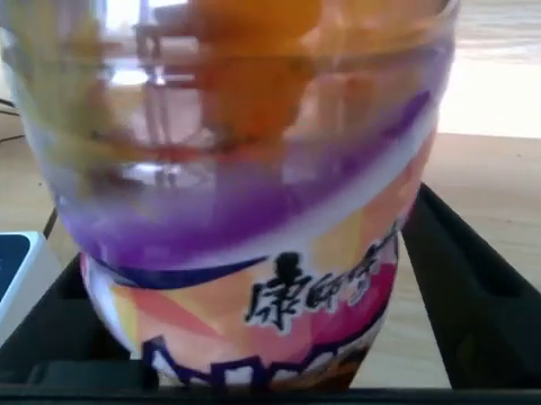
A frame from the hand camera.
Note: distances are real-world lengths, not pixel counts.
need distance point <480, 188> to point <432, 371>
17.1 cm

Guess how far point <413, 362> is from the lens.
18.3 cm

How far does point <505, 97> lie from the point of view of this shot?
38.1 cm

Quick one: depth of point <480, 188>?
29.4 cm

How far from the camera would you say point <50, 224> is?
27.7 cm

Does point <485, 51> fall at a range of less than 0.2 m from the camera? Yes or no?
no

